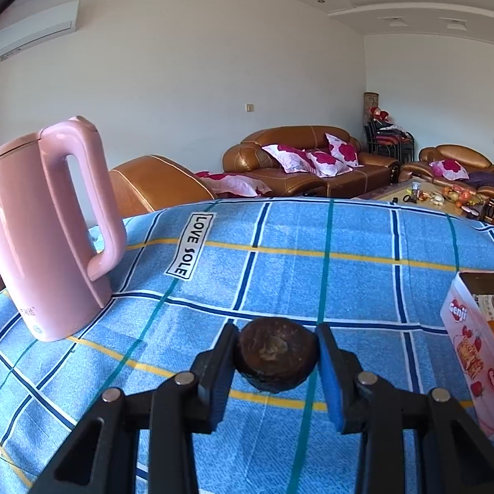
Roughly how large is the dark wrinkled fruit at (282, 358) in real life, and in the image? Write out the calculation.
Real size ≈ 3.4 cm
Endpoints: (240, 332), (308, 375)
Size in pixels = sqrt((308 - 240)^2 + (375 - 332)^2) = 80 px
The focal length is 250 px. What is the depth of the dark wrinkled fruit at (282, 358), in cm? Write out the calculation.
Distance from the camera = focal length * real size / size in pixels = 250 * 3.4 / 80 = 10.6 cm
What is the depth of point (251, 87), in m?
2.14
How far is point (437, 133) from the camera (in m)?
2.91
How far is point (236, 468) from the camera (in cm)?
11.3
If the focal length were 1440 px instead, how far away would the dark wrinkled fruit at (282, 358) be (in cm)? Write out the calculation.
Distance from the camera = focal length * real size / size in pixels = 1440 * 3.4 / 80 = 61.2 cm
